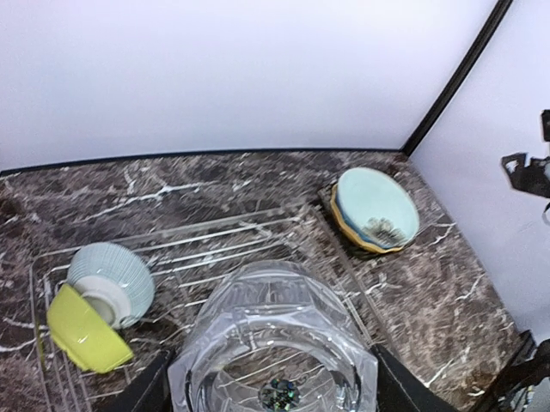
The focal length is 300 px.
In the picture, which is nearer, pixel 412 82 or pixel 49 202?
pixel 49 202

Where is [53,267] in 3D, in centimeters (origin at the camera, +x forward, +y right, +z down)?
(36.4, -32.9, 9.3)

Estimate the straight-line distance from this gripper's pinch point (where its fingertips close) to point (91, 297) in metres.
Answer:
0.245

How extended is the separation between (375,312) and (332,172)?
0.350 meters

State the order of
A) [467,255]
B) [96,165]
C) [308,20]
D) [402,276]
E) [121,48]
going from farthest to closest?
[467,255]
[402,276]
[96,165]
[308,20]
[121,48]

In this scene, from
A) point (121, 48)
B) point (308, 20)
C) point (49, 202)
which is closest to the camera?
point (121, 48)

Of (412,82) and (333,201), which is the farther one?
(412,82)

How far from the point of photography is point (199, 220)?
50.5 centimetres

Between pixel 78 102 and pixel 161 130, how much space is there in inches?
7.09

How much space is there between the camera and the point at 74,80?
394mm

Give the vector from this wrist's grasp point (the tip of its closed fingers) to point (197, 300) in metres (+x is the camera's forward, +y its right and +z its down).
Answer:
(0.321, -0.107, 0.085)

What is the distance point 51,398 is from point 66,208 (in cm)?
31.4

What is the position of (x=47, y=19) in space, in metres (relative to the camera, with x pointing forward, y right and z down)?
(0.292, -0.331, -0.283)

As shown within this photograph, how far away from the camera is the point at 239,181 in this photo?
23.34 inches

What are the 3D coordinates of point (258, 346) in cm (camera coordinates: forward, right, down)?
(7.8, -0.3, 4.0)

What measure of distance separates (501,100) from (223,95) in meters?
0.762

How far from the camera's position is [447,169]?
82.9 centimetres

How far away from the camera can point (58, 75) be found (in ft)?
1.221

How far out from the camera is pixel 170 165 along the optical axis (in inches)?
22.25

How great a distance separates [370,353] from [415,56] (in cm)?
77.3

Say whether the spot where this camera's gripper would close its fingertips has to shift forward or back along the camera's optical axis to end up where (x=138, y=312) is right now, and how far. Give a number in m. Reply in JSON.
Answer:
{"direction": "forward", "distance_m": 0.206}

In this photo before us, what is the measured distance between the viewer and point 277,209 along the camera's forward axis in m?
0.576

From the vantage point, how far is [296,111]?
2.134 feet

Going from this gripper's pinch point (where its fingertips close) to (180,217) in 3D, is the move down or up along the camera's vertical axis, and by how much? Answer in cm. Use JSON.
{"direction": "up", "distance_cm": 3.6}

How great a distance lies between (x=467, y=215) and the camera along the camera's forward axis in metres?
0.780

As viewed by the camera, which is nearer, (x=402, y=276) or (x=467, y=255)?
(x=402, y=276)

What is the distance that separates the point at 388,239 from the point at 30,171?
716mm
